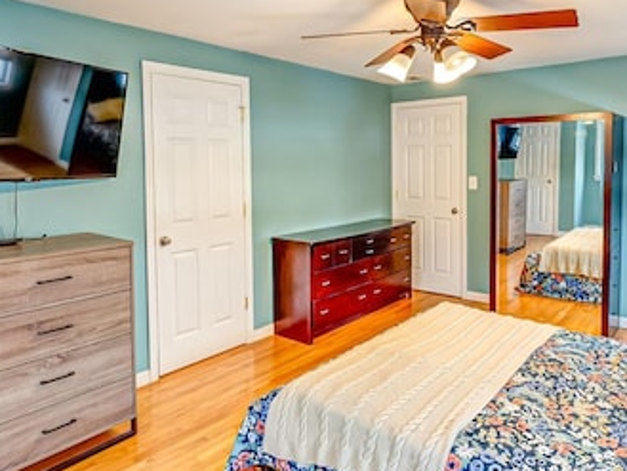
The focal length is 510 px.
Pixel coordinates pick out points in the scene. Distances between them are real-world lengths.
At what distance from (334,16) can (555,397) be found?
2.24 meters

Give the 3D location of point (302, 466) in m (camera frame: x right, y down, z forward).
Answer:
(-0.04, 0.89, 2.10)

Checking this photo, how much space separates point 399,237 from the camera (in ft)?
16.2

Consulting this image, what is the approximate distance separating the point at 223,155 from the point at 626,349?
2.80 metres

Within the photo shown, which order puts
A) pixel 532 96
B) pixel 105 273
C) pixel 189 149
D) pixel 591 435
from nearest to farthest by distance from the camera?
pixel 591 435 < pixel 105 273 < pixel 189 149 < pixel 532 96

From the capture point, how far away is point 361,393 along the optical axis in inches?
82.1

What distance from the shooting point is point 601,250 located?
3768 millimetres

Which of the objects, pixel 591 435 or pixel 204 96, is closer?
pixel 591 435

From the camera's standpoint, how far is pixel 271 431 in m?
2.15

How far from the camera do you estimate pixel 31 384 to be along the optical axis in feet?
7.87

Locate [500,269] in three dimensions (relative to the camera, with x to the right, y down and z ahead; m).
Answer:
(1.64, 0.28, 4.42)

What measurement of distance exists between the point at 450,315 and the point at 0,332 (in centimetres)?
227

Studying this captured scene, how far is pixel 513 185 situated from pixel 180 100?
2786 mm

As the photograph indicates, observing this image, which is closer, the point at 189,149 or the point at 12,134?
the point at 12,134

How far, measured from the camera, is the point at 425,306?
497cm

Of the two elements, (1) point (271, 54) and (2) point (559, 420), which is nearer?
(2) point (559, 420)

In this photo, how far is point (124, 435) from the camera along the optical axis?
2.83 meters

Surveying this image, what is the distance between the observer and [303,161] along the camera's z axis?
4.47 m

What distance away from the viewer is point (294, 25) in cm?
304

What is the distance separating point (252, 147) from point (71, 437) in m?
2.29

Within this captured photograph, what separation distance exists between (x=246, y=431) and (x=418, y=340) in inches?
37.0

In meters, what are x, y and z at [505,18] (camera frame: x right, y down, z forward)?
(0.89, -1.00, 2.20)

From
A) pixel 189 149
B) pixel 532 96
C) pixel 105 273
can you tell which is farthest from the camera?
pixel 532 96
